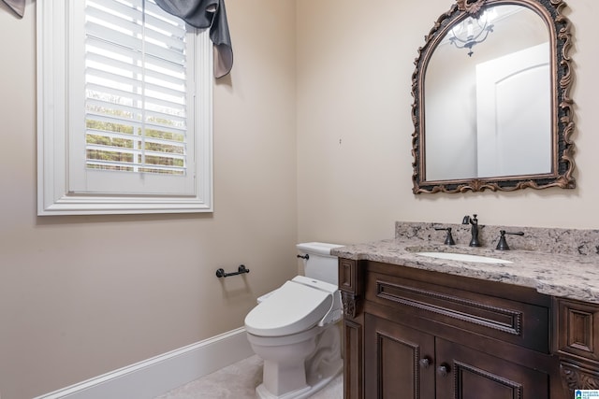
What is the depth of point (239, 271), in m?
2.004
